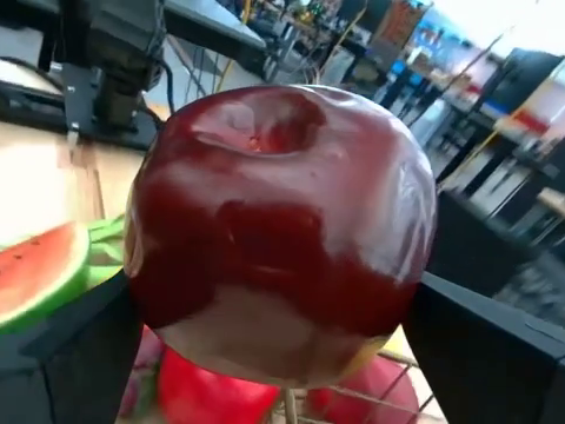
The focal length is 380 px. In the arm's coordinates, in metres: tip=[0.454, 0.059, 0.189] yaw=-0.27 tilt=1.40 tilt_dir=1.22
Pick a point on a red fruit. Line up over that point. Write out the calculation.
Red fruit: pixel (283, 201)
Going straight down, the gripper lands at: (277, 279)
Offset right in the image ~ -0.018 m
Offset up in the image ~ -0.022 m (measured parallel to the ground, though from here the point appears above the landing spot)
Image right, in the arm's axes = (cos(yaw), sin(yaw)) = (cos(-0.27), sin(-0.27)) = (0.964, -0.267)
Image up, in the arm's axes = (-sin(yaw), cos(yaw)) = (0.267, 0.964)
Move = offset right * image right + offset up * image up = -0.018 * (0.964, -0.267) + (-0.022) * (0.267, 0.964) = (-0.023, -0.016) m
Goal = tip + move = (0.454, 0.059) + (-0.023, -0.016) = (0.431, 0.043) m
Length of the move = sqrt((-0.023)**2 + (-0.016)**2) = 0.028 m
Lined up already (within 0.02 m)? 0.028 >= 0.02, so no
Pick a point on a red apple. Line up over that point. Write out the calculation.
Red apple: pixel (340, 408)
Going straight down, the gripper lands at: (277, 279)
Offset right in the image ~ 0.123 m
Offset up in the image ~ 0.070 m (measured parallel to the ground, though from here the point appears below the landing spot)
Image right, in the arm's axes = (cos(yaw), sin(yaw)) = (cos(-0.27), sin(-0.27)) = (0.964, -0.267)
Image up, in the arm's axes = (-sin(yaw), cos(yaw)) = (0.267, 0.964)
Move = offset right * image right + offset up * image up = 0.123 * (0.964, -0.267) + 0.070 * (0.267, 0.964) = (0.137, 0.035) m
Goal = tip + move = (0.454, 0.059) + (0.137, 0.035) = (0.591, 0.094) m
Length of the move = sqrt(0.137**2 + 0.035**2) = 0.141 m
Lined up already (within 0.02 m)? 0.141 >= 0.02, so no
